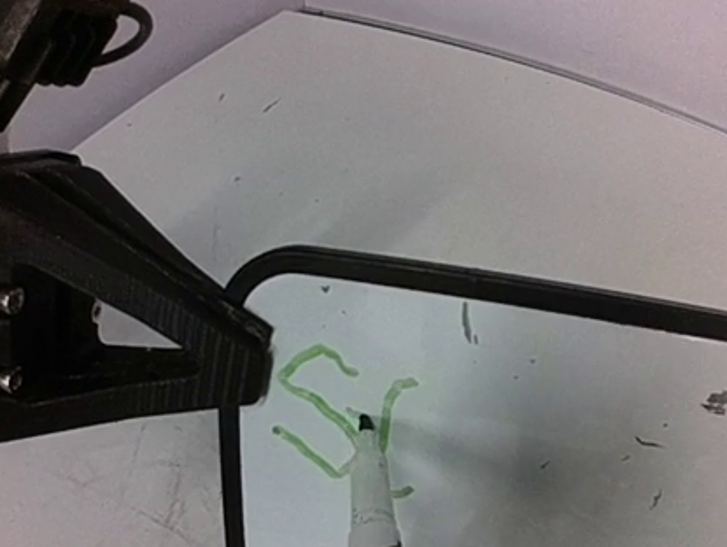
[INFO] viewer distance to the marker at (374, 544): 10.0 cm
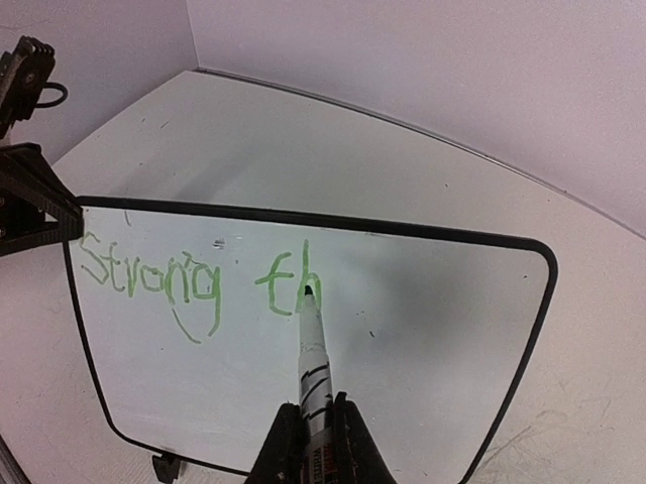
[INFO] viewer distance to the white marker at (314, 354): 10.9 cm
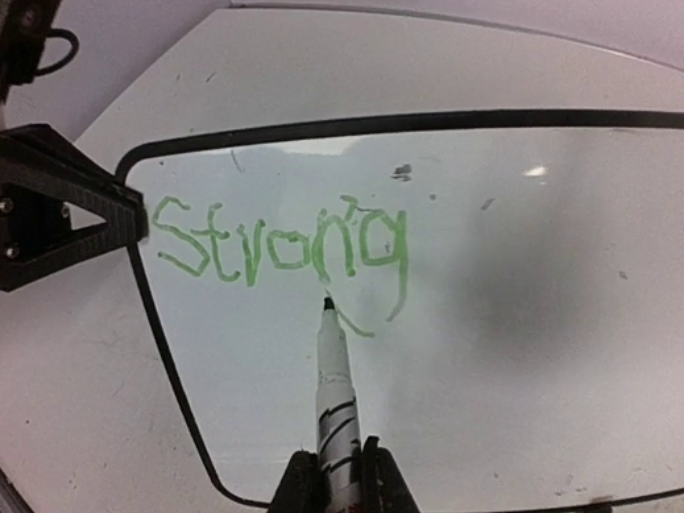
[INFO] viewer distance to the spot at pixel (608, 197): 14.0 cm
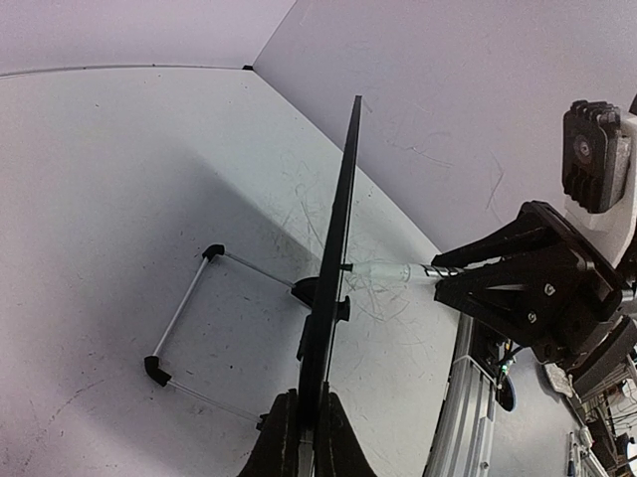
[INFO] viewer distance to the spot at pixel (408, 116): 69.5 cm
